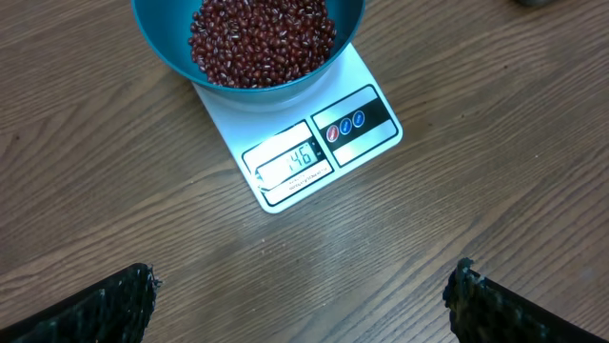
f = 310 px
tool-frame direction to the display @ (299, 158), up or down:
down
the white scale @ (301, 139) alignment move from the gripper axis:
left 0.004 m, down 0.027 m
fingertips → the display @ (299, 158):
0.198 m
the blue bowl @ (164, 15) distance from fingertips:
0.246 m
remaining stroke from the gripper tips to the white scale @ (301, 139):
0.200 m
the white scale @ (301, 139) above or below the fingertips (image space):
above
